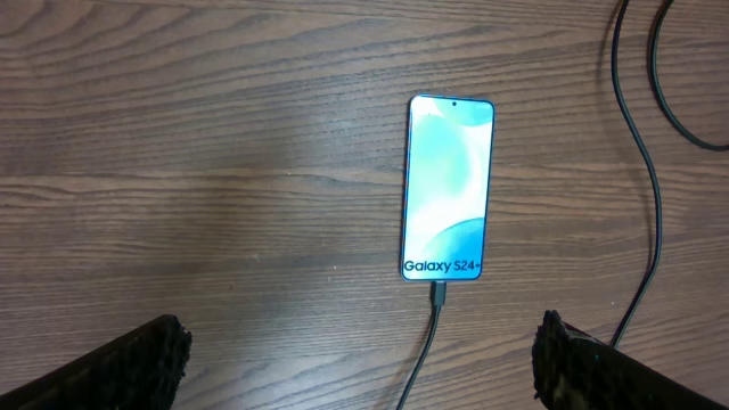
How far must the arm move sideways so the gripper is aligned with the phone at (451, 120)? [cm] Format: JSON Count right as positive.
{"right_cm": 7.2}
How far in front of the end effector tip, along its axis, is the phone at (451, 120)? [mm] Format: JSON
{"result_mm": 241}
